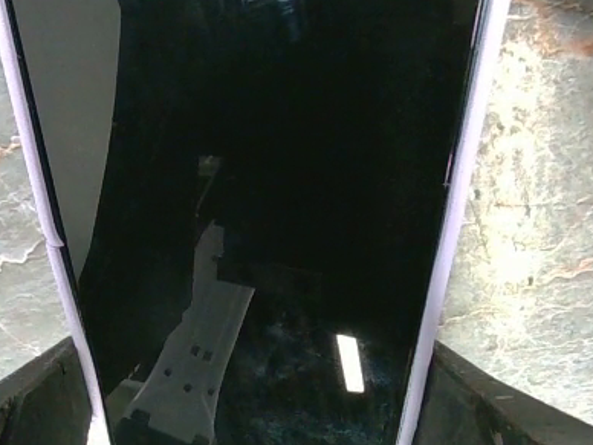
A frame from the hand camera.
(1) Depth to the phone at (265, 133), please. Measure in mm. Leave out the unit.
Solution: 98
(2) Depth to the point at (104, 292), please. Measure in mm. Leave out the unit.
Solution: 113
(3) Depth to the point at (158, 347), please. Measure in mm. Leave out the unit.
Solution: 118
